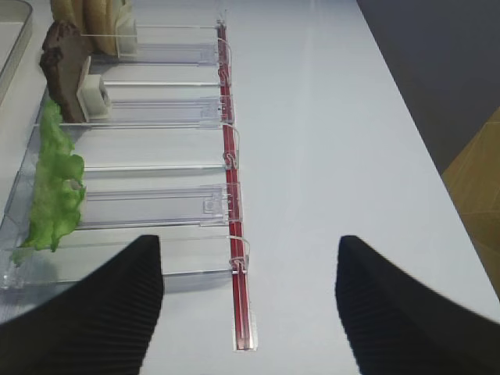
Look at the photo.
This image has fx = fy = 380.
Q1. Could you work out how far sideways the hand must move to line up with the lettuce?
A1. left: 4.7 in

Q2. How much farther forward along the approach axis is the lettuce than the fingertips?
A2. 4.9 in

